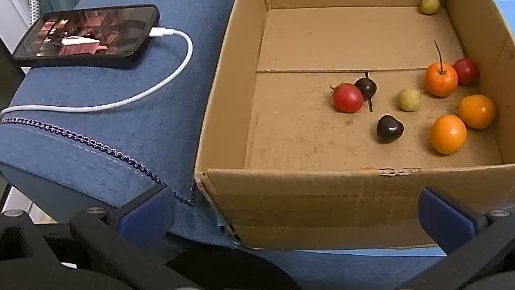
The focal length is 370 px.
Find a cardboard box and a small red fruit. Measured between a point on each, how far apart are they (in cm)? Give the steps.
Cardboard box: at (302, 194), depth ≈ 26.2 cm
Small red fruit: at (347, 98), depth ≈ 39.6 cm
Difference in the image plane ≈ 8.3 cm
Depth difference = 39.6 - 26.2 = 13.4 cm
Straight-line distance = sqrt(difference in the image plane^2 + depth difference^2) = sqrt(8.3^2 + 13.4^2) = 15.8 cm
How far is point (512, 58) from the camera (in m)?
0.314
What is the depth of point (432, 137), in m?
0.347
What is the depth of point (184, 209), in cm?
30.2
